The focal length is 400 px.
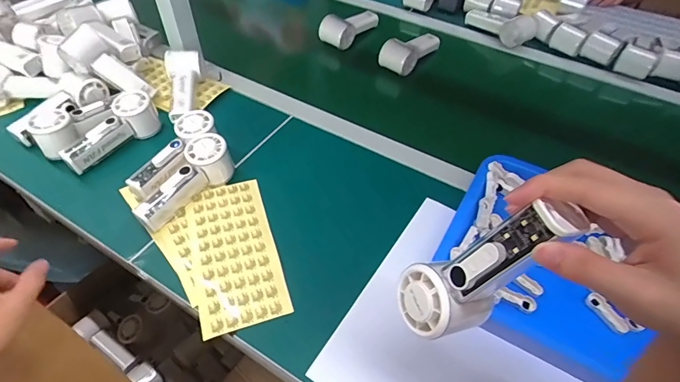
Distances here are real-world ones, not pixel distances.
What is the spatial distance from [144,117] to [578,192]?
622mm

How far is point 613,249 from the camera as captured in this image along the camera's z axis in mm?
287

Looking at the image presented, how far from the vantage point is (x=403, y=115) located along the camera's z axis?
2.828ft

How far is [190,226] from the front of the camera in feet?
1.783

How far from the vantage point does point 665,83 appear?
2.768 feet

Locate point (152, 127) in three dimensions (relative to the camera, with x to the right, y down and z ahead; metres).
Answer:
(-0.308, -0.104, 0.660)

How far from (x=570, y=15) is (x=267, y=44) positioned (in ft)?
4.674

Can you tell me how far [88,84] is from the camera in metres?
0.676

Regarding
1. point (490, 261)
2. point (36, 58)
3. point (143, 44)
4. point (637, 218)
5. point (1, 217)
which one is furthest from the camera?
point (1, 217)

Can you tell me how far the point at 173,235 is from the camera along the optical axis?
1.762 feet

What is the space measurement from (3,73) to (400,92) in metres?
0.727

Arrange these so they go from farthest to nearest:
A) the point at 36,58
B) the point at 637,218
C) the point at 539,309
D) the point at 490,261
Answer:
the point at 36,58
the point at 539,309
the point at 490,261
the point at 637,218

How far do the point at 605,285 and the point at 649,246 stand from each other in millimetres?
31

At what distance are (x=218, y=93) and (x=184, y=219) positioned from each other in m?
0.284

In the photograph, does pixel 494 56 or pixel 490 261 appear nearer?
pixel 490 261

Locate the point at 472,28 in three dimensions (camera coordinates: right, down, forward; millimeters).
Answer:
(317, -389, 957)

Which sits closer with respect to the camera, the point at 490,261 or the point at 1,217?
the point at 490,261

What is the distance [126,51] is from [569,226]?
743 mm

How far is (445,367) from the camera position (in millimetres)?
445

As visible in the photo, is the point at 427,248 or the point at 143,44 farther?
the point at 143,44

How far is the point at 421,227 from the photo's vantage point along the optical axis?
55.3cm

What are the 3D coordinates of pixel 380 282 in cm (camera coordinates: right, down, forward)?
(5.0, 11.4, 49.7)

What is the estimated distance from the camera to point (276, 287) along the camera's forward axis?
19.30 inches
